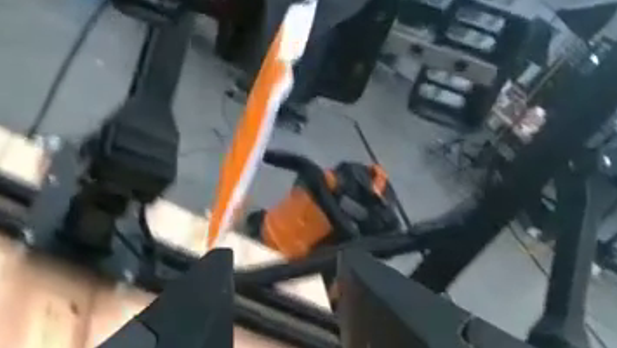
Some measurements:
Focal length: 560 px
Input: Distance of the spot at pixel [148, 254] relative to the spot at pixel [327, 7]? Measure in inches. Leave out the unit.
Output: 17.7
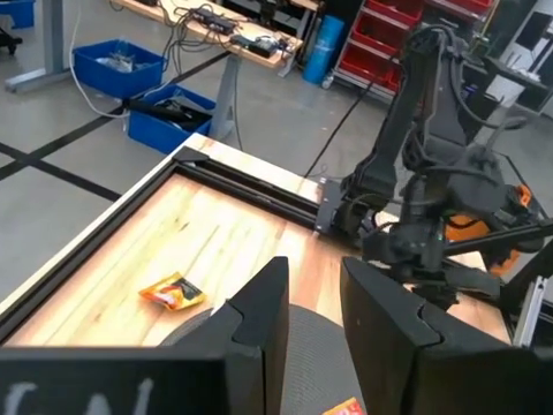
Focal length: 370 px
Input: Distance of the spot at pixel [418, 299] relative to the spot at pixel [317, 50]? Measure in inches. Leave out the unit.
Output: 171.9
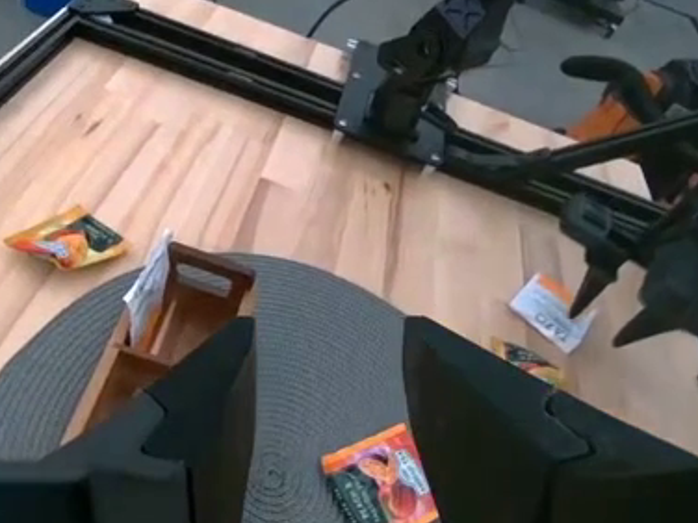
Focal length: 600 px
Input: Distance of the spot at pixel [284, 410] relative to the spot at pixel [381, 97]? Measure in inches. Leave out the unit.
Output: 14.4
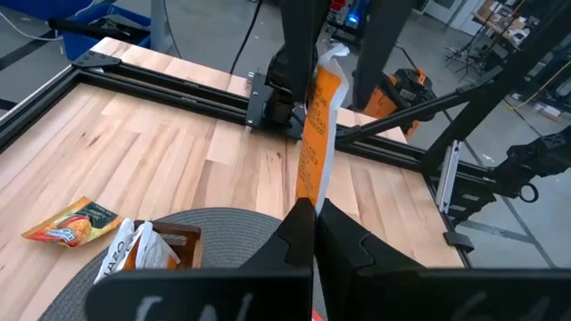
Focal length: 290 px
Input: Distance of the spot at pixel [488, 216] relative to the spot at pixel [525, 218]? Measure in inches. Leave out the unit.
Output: 16.6
